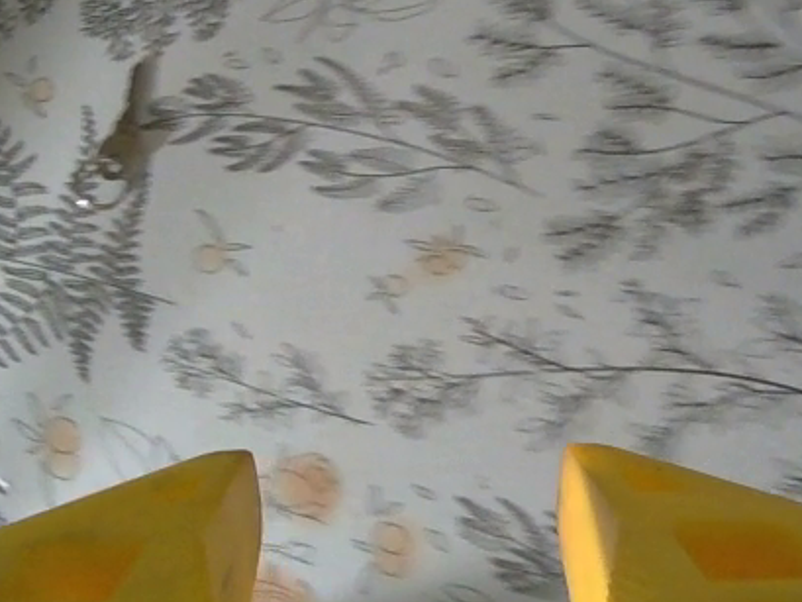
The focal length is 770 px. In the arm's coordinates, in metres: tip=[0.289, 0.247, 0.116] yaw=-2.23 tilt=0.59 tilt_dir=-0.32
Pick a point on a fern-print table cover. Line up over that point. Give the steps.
Fern-print table cover: at (583, 108)
Spot straight below the gripper: (496, 382)
Gap right in the picture ≈ 0.025 m
Gap up in the picture ≈ 0.067 m
Picture right, in the arm's axes = (cos(yaw), sin(yaw)) = (cos(-2.23), sin(-2.23)) = (-0.612, -0.790)
Picture up, in the arm's axes = (-sin(yaw), cos(yaw)) = (0.790, -0.612)
Move = gap right × picture right + gap up × picture up = 0.025 × (-0.612, -0.790) + 0.067 × (0.790, -0.612) = (0.038, -0.061) m
New position = tip + move = (0.289, 0.247) + (0.038, -0.061) = (0.327, 0.186) m
Distance to move = √(0.038² + (-0.061)²) = 0.072 m
Lined up already (within 0.02 m)? 0.072 ≥ 0.02, so no
